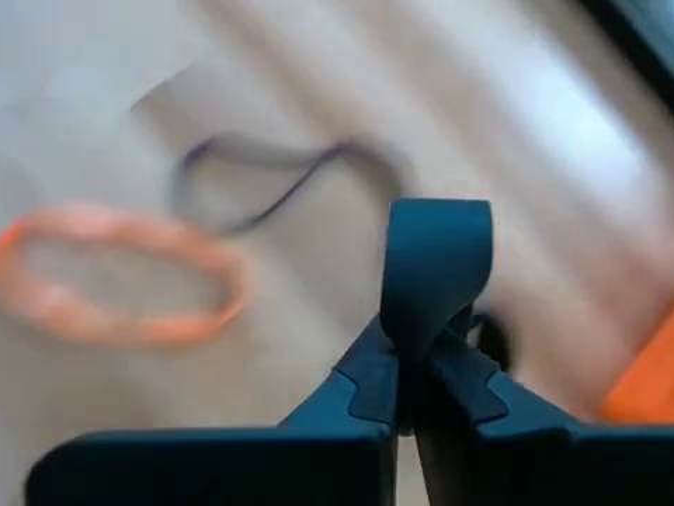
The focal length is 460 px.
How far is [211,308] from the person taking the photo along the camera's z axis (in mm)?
157

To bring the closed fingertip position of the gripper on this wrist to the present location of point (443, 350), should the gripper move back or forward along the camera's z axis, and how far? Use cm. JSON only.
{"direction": "back", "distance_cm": 2.7}

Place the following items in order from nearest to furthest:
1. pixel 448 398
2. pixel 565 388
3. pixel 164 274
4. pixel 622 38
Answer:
pixel 448 398 → pixel 164 274 → pixel 565 388 → pixel 622 38

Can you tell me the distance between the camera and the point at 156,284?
155 millimetres

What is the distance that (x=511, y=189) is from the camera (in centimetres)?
18.7

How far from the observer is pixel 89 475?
36mm

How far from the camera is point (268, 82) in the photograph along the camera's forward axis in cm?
17.3

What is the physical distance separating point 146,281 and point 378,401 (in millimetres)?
114

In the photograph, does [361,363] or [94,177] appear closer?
[361,363]

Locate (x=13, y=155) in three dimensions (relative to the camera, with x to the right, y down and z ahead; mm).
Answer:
(-104, -31, 152)

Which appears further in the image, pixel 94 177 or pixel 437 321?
pixel 94 177

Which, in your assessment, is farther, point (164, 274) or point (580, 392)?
point (580, 392)

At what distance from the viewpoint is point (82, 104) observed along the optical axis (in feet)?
0.522

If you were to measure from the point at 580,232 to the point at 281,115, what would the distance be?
0.440ft

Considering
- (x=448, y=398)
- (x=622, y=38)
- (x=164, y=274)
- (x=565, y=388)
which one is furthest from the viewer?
(x=622, y=38)

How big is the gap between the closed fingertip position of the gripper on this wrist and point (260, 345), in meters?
0.067

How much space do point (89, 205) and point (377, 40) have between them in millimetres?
125

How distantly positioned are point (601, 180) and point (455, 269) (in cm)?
15.3

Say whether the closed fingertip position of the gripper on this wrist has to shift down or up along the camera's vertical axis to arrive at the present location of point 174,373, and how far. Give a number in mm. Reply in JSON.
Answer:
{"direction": "down", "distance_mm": 20}

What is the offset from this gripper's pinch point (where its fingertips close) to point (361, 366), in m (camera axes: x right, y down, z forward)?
(-0.013, 0.000, -0.033)

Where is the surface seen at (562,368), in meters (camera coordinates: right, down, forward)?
(0.091, 0.047, 0.179)

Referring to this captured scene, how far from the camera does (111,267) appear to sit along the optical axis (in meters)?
0.153

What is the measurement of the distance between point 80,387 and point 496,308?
147mm

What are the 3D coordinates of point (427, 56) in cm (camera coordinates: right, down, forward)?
(3.8, -8.2, 18.9)

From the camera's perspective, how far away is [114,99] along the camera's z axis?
6.35 inches

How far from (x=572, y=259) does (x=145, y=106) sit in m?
0.177

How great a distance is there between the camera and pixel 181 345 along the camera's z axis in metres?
0.152
